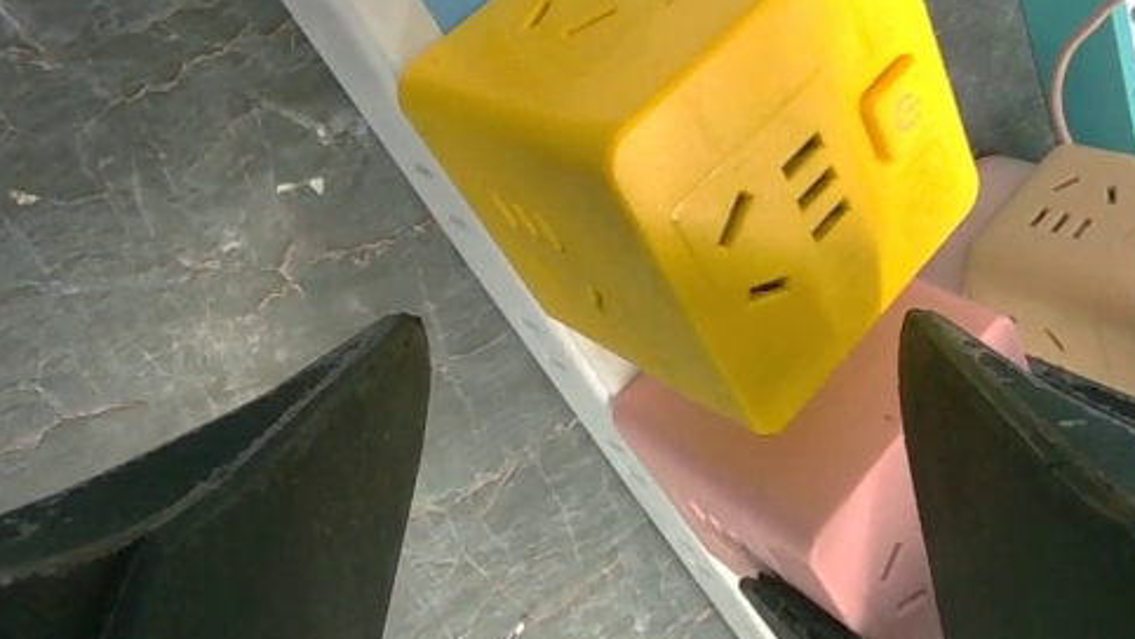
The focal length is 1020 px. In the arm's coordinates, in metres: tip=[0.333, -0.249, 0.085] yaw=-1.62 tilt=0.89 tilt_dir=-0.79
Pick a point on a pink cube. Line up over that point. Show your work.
Pink cube: at (797, 503)
Going straight down, the gripper lands at: (658, 334)
Error right in the picture ≈ 0.026 m
Error up in the picture ≈ -0.036 m
Picture right, in the arm's axes = (cos(yaw), sin(yaw)) = (cos(-1.62), sin(-1.62)) = (-0.049, -0.999)
Picture up, in the arm's axes = (-sin(yaw), cos(yaw)) = (0.999, -0.049)
Move = error right · picture right + error up · picture up = 0.026 · (-0.049, -0.999) + (-0.036) · (0.999, -0.049) = (-0.037, -0.024) m
Goal = tip + move = (0.333, -0.249) + (-0.037, -0.024) = (0.296, -0.273) m
Distance to move = √((-0.037)² + (-0.024)²) = 0.044 m
Lined up already (within 0.02 m)? 0.044 ≥ 0.02, so no
